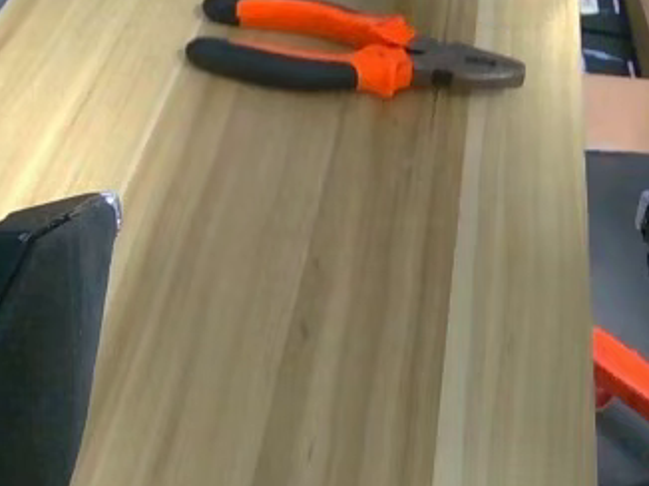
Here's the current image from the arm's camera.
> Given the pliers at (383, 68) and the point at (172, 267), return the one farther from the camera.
My answer is the pliers at (383, 68).
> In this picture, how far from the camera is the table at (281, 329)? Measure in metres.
Somewhere near 0.291 m.
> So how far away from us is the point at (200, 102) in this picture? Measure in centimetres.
I'd say 35.3 cm.
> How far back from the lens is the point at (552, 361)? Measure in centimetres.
Depth: 29.1 cm.
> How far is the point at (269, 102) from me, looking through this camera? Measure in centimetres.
It's roughly 35.7 cm from the lens.
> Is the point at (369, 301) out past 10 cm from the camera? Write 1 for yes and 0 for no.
1
